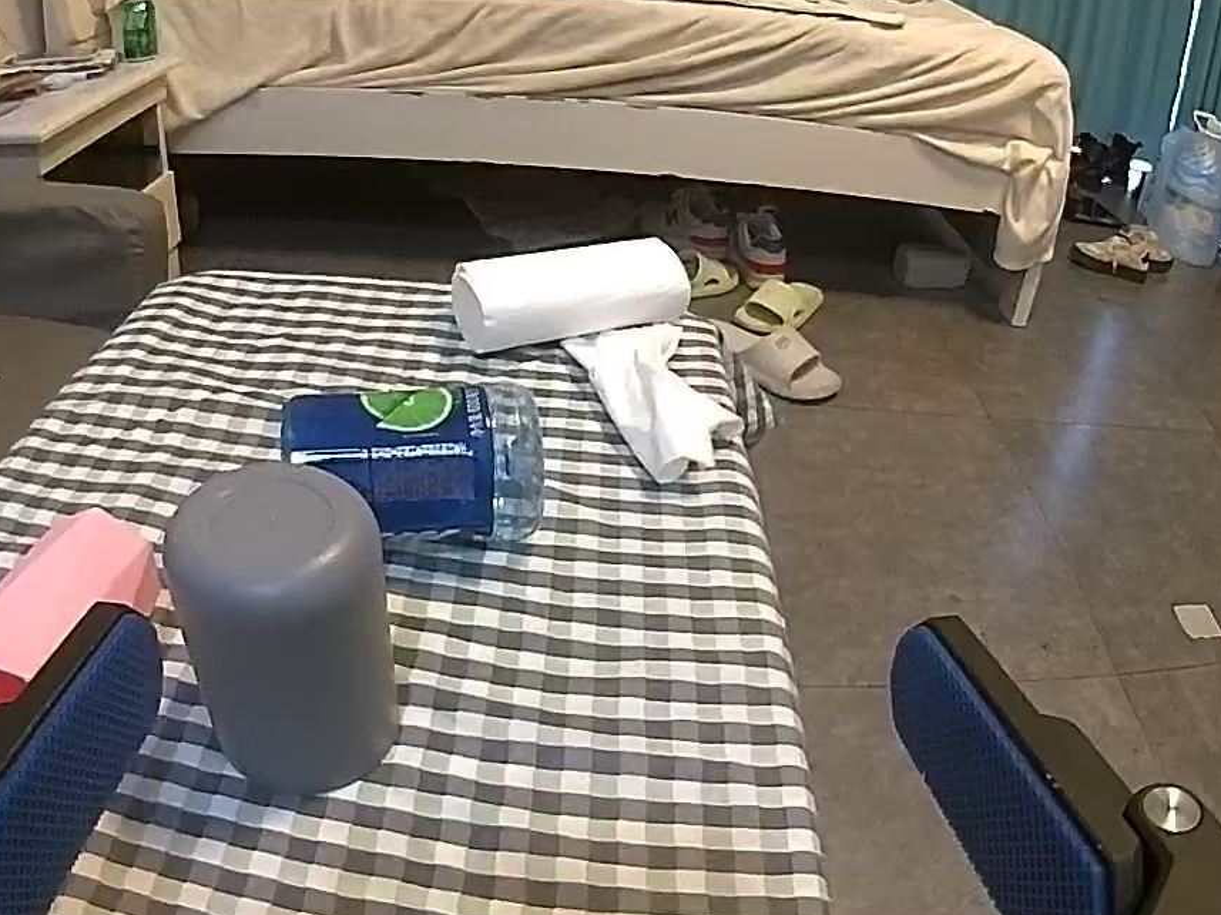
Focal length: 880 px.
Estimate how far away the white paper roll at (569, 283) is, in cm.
55.9
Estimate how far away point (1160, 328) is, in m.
1.81
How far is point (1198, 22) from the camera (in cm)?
264.6
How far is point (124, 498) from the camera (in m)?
0.39
